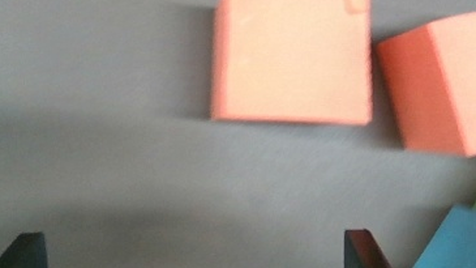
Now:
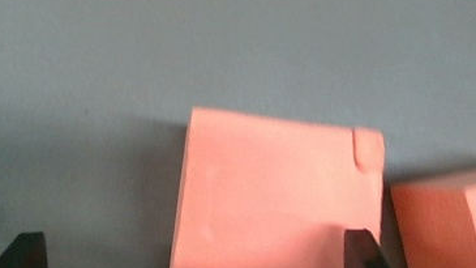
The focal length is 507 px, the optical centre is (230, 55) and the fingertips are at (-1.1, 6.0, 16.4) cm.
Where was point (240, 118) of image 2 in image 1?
out of view
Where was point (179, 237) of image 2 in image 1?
[224, 66]
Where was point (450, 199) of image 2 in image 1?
[420, 35]
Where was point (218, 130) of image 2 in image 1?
out of view
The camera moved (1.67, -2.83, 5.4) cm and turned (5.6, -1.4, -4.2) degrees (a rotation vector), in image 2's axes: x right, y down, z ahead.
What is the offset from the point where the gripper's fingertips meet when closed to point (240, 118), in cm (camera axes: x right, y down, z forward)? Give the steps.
Match in image 1: out of view, so can't triangulate
Depth ≈ 15.6 cm
Right of the camera = (x - centre x) * depth / focal length = (240 - 230) * 15.6 / 507 = 0.3 cm
Down from the camera = (y - centre y) * depth / focal length = (118 - 55) * 15.6 / 507 = 1.9 cm
From the fingertips = (right, down, depth) - fingertips = (0.3, 1.9, 15.6) - (-1.1, 6.0, 16.4) = (1.4, -4.1, -0.8) cm
Would closing now pinch that exact spot? no
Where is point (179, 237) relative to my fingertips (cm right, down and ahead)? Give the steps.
Match in image 1: (224, 66)
Lens distortion: small
With the camera's turn undone = (224, 66) rotated by (-5.6, 1.4, 4.2) degrees = (234, 116)
Disparity in y = 116 - 237 = -121 px
Pixels from centre = 116 - 55 = 61 px
Depth = (focal length * move down - pixels from centre * move ahead) / disparity = (507 * (-2.83) - 61 * 5.4) / (-121) = (-1434.81 - 329.4) / (-121) = -1764.21 / (-121) = 14.6 cm
Right of the camera = (x - centre x) * depth / focal length = (179 - 230) * 14.6 / 507 = -1.5 cm
Down from the camera = (y - centre y) * depth / focal length = (237 - 55) * 14.6 / 507 = 5.2 cm
From the fingertips = (right, down, depth) - fingertips = (-1.5, 5.2, 14.6) - (-1.1, 6.0, 16.4) = (-0.4, -0.8, -1.8) cm
Would closing now pinch that exact spot? yes
